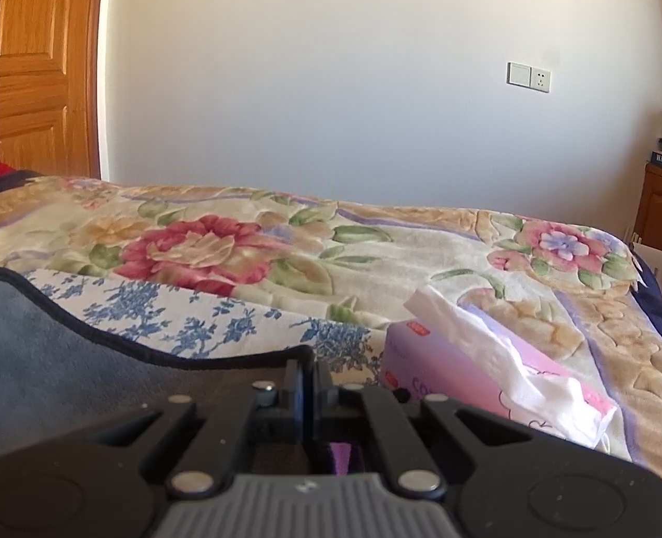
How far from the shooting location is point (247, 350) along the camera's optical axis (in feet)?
1.068

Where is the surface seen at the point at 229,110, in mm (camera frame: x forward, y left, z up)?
(1507, 422, 680)

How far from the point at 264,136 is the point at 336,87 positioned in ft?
1.194

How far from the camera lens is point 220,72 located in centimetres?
144.4

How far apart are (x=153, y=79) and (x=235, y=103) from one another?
0.465 m

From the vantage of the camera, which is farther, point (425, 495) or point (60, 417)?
point (60, 417)

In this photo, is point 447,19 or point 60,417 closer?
point 60,417

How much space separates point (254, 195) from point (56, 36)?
4.847ft

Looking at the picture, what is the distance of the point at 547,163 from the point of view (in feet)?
4.224

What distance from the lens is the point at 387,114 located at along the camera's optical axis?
54.22 inches

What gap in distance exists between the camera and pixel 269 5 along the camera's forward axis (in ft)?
4.216

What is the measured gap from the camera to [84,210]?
706 mm

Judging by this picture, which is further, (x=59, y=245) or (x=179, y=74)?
(x=179, y=74)

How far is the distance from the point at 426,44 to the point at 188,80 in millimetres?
1021

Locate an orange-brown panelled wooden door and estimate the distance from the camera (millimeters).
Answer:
[40, 67], 1160 millimeters

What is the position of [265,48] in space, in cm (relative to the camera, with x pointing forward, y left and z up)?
(136.6, 25.1, 89.6)

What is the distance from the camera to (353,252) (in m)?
0.602

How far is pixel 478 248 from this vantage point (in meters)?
0.621
